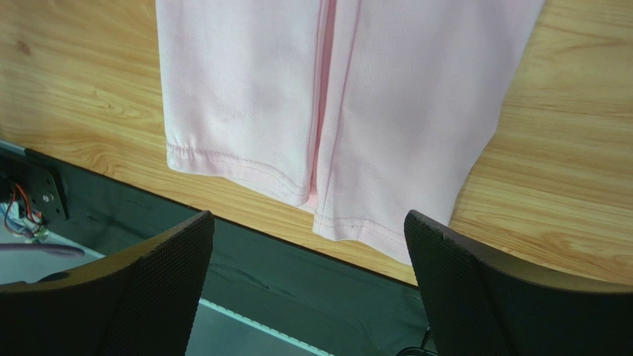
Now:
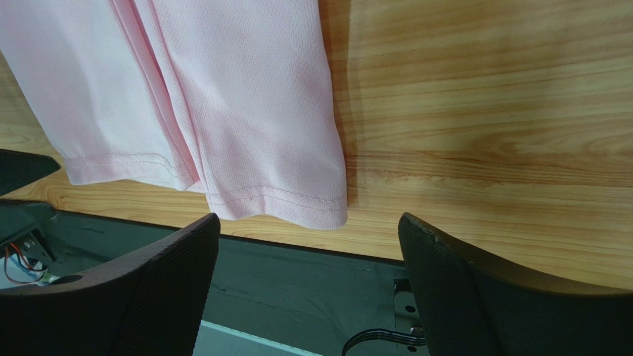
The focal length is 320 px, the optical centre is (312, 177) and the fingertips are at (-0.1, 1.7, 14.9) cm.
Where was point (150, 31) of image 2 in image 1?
[330, 83]
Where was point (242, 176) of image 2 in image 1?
[353, 208]
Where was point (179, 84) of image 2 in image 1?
[337, 129]
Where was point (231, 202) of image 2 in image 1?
[337, 227]
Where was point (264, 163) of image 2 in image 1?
[375, 204]
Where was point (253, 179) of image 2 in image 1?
[360, 212]
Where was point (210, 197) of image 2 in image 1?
[322, 219]
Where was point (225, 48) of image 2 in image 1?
[394, 119]
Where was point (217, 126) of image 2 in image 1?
[350, 166]
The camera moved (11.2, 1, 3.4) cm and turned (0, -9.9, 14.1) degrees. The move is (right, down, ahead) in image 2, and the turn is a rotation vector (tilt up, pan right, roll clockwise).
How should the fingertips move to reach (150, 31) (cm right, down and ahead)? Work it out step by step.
Same point in image 1: (330, 83)
Lens distortion: small
Corrected for the turn = (330, 83) rotated by (0, 9.9, -14.1) degrees = (362, 73)
Disparity in x = 362 - 150 = 212 px
Pixels from centre = 362 - 312 = 50 px
Depth = (focal length * move right - pixels from centre * move ahead) / disparity = (320 * 11.2 - 50 * 3.4) / 212 = (3584 - 170) / 212 = 3414 / 212 = 16.1 cm
Right of the camera: about -8.3 cm
Down from the camera: about -7.4 cm
From the fingertips = (right, down, depth) - fingertips = (-8.3, -7.4, 16.1) - (-0.1, 1.7, 14.9) = (-8.2, -9.1, 1.2) cm
Would the fingertips close on that exact spot? no
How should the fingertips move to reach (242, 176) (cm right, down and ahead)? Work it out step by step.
Same point in image 1: (353, 208)
Lens distortion: small
Corrected for the turn = (353, 208) rotated by (0, 9.9, -14.1) degrees = (417, 191)
Disparity in x = 417 - 242 = 175 px
Pixels from centre = 417 - 312 = 105 px
Depth = (focal length * move right - pixels from centre * move ahead) / disparity = (320 * 11.2 - 105 * 3.4) / 175 = (3584 - 357) / 175 = 3227 / 175 = 18.4 cm
Right of the camera = (x - centre x) * depth / focal length = (242 - 312) * 18.4 / 320 = -4.0 cm
Down from the camera = (y - centre y) * depth / focal length = (176 - 177) * 18.4 / 320 = -0.1 cm
From the fingertips = (right, down, depth) - fingertips = (-4.0, -0.1, 18.4) - (-0.1, 1.7, 14.9) = (-3.9, -1.8, 3.5) cm
Would the fingertips close on that exact spot? no
